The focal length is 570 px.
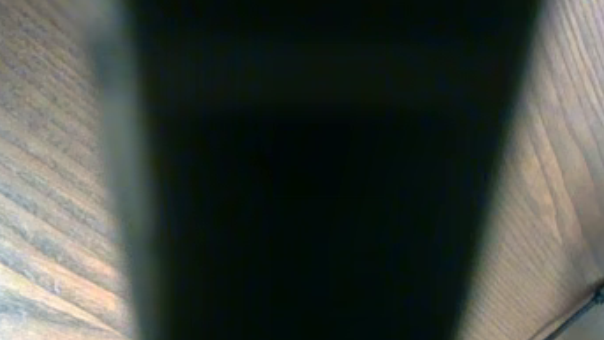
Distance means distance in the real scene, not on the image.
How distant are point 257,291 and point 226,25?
0.097 meters

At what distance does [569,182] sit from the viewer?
1.307 ft

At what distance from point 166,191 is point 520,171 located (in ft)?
0.794

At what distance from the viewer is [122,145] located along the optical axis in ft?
0.623

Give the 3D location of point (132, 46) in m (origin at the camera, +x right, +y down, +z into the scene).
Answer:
(-0.053, -0.038, 0.181)

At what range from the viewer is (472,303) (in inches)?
14.33

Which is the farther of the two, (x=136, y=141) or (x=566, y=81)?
(x=566, y=81)

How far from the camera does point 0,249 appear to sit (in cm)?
17.8

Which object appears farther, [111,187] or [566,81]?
[566,81]

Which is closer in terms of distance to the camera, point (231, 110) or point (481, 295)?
point (231, 110)

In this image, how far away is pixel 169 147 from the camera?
193mm

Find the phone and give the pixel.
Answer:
(309,222)

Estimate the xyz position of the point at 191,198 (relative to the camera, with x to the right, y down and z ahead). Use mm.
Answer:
(-39, 10, 200)

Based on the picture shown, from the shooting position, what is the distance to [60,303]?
7.69 inches

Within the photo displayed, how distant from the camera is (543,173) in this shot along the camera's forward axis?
374mm

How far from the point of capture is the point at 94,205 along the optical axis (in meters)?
0.195

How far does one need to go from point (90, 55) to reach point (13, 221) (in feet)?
0.192

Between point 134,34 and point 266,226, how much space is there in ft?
0.272
